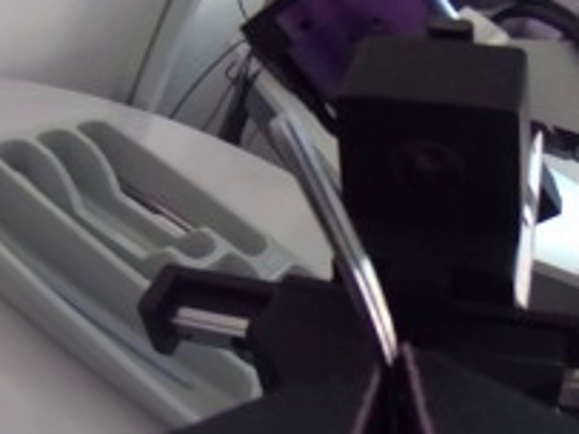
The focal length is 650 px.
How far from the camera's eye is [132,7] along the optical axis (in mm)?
1246

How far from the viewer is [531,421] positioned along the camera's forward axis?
0.209ft

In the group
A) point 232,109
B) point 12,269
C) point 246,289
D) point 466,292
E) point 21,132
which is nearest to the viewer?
point 466,292

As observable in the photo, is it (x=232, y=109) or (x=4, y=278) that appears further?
(x=232, y=109)

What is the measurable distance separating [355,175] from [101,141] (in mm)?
626

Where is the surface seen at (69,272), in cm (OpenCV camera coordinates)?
(-19.4, 4.9, 54.6)

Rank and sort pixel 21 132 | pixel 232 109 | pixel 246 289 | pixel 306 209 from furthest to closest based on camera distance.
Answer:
1. pixel 232 109
2. pixel 306 209
3. pixel 21 132
4. pixel 246 289

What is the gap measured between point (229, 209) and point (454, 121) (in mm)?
565

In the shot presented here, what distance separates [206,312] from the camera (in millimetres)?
188

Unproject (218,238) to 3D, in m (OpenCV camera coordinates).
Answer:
(-0.070, 0.021, 0.634)

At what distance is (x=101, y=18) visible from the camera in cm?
116.4

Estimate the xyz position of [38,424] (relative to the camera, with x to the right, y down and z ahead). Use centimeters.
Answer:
(-17.8, 14.2, 41.1)

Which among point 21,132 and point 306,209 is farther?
point 306,209

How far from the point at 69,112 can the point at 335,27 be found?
2.373ft

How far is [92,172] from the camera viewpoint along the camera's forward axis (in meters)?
0.672

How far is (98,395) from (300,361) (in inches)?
14.11

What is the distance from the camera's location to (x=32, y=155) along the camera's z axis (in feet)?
2.017

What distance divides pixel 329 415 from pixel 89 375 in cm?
44.3

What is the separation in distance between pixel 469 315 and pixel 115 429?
13.98 inches

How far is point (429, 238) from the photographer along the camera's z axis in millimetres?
161

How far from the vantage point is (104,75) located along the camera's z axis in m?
1.297

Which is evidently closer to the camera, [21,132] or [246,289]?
[246,289]

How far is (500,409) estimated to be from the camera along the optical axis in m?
0.068
